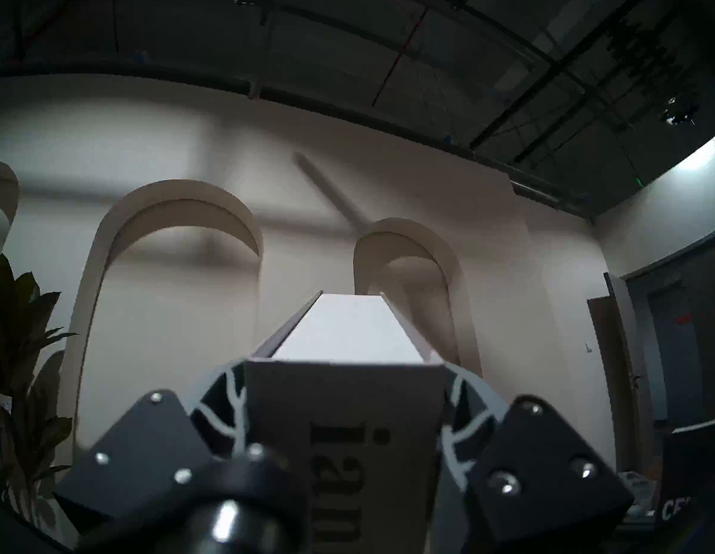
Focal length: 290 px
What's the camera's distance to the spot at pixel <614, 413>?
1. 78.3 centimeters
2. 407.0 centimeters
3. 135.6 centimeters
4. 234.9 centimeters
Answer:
4
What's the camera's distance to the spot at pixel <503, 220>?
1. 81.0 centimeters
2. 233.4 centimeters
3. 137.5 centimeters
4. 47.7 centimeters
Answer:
2
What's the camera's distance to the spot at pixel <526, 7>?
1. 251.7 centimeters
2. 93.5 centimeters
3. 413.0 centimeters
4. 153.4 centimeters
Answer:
1
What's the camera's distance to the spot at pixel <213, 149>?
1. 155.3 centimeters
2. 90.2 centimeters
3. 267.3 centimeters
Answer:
1
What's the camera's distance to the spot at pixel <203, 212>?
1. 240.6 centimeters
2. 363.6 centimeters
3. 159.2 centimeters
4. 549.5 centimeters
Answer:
3
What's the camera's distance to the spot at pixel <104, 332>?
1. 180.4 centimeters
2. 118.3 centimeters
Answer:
2
